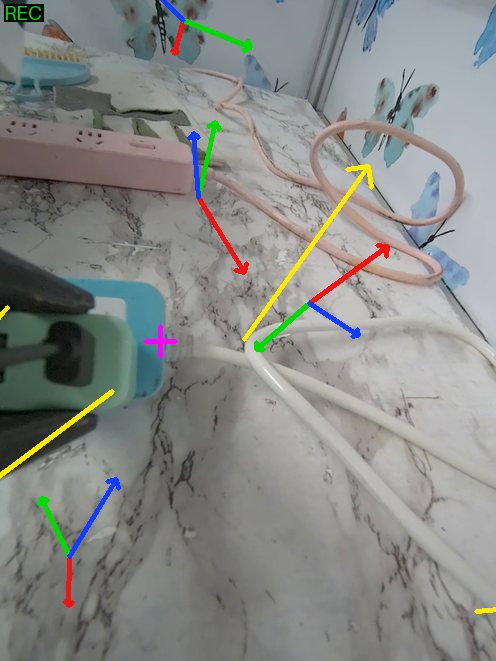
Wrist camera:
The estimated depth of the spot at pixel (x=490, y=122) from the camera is 30 cm.
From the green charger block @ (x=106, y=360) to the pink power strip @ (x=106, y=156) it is 24 cm.
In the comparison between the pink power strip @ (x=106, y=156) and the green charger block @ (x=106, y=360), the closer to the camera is the green charger block.
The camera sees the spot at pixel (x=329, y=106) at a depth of 64 cm.
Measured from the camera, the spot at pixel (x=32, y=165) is 27 cm away.
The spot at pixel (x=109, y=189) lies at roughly 29 cm from the camera.
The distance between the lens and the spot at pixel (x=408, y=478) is 16 cm.
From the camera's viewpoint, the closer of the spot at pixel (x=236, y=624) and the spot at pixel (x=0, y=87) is the spot at pixel (x=236, y=624).
